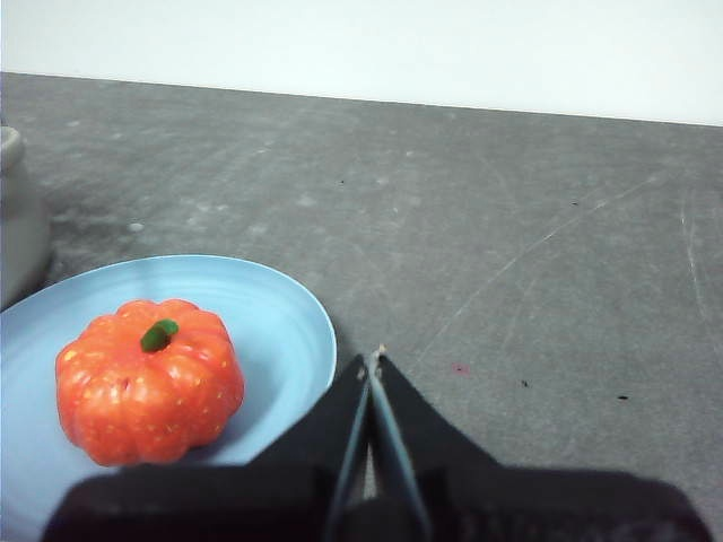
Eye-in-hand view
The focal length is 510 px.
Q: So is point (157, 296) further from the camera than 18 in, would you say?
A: No
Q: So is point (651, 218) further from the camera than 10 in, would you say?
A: Yes
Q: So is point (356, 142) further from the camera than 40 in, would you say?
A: No
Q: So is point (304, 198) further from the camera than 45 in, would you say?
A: No
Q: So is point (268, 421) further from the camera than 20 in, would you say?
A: No
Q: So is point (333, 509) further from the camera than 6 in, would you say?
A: No
